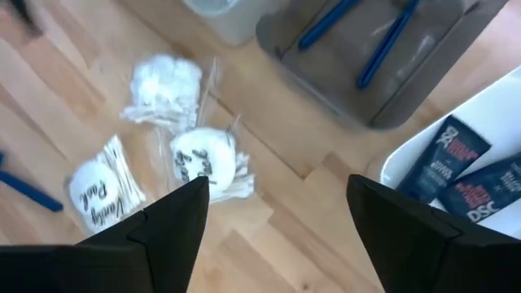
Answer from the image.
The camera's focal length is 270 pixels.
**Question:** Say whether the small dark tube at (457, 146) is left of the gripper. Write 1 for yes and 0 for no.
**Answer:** 0

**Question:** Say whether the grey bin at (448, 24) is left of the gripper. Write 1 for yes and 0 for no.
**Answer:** 0

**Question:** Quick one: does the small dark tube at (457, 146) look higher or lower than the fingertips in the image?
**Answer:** In the image, the small dark tube at (457, 146) appears higher than the fingertips.

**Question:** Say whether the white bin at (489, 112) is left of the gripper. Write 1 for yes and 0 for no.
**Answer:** 0

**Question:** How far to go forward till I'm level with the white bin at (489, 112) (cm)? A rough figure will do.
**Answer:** The forward distance from the fingertips along the gripper's pointing direction to the white bin at (489, 112) is 15 centimeters.

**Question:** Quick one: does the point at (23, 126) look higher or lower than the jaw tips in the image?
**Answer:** The point at (23, 126) is higher in the image.

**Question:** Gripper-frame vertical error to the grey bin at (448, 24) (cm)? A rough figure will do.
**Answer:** The up/down offset of the grey bin at (448, 24) from the tool axis, in the gripper frame, is 8 centimeters up.

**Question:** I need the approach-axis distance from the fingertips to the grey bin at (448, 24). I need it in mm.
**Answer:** Moving straight along its axis, the tool tip reaches the level of the grey bin at (448, 24) after 197 millimeters.

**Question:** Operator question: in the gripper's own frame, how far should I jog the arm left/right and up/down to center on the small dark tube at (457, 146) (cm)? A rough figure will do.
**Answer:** In the gripper's frame, pointing the fingers straight at the small dark tube at (457, 146) calls for a shift of 17 centimeters right and 3 centimeters down.

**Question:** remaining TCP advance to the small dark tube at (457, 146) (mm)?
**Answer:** The approach depth from the fingertips to the small dark tube at (457, 146) is about 133 millimeters.

